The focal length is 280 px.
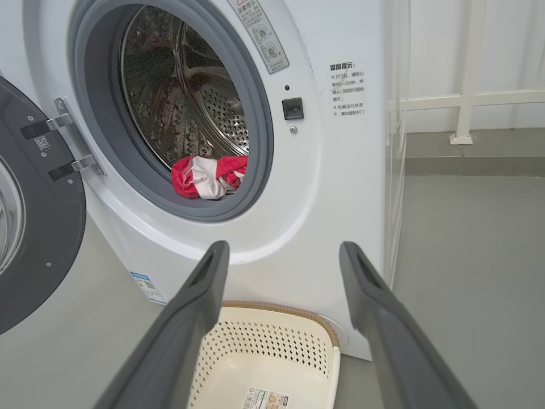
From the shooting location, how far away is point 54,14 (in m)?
0.382

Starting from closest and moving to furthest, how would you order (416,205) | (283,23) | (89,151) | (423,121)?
(283,23) < (89,151) < (416,205) < (423,121)

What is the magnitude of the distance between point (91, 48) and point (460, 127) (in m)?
1.162

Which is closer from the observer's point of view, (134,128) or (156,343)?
(156,343)

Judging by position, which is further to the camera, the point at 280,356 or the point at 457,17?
the point at 457,17

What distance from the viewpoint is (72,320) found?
774mm

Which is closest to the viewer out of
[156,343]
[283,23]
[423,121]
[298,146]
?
[156,343]

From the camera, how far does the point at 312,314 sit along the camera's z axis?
1.500 ft

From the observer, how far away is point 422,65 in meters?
1.062

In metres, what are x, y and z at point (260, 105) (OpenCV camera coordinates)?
(-0.013, -0.112, 0.326)

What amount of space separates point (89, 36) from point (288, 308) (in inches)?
19.66

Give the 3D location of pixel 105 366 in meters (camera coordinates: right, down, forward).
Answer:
(-0.392, 0.379, 0.615)

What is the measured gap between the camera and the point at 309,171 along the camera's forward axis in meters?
0.342

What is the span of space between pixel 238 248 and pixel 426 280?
1.535 feet

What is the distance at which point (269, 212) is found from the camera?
0.410 m

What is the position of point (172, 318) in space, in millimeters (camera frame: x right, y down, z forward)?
(-27, 30, 72)

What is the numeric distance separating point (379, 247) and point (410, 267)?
1.379ft

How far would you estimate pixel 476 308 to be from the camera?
21.78 inches

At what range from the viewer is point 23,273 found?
1.471 ft

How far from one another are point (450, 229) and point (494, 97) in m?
0.553

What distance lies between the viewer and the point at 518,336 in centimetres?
48.4

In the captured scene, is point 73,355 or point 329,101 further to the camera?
point 73,355

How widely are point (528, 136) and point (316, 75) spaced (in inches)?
45.45
